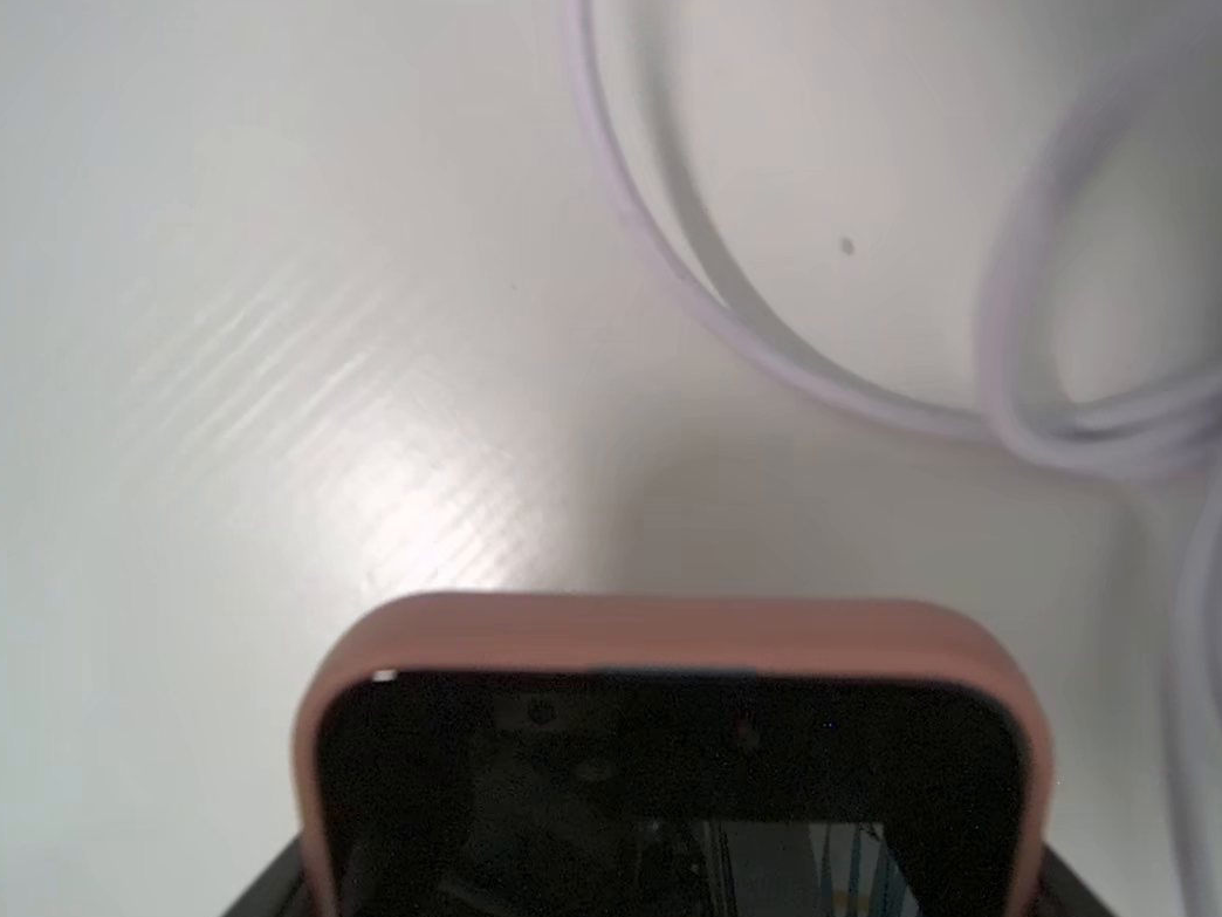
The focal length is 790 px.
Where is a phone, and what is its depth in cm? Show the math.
Pixel: (670, 841)
Opposite edges: (303, 858), (1039, 858)
Span in the image = 1039 - 303 = 736 px
Physical span ≈ 7.0 cm
Depth = focal length × physical span / span in the image = 790 × 7.0 / 736 = 7.5 cm
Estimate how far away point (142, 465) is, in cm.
12.9
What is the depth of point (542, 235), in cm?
11.9
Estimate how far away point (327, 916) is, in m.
0.08
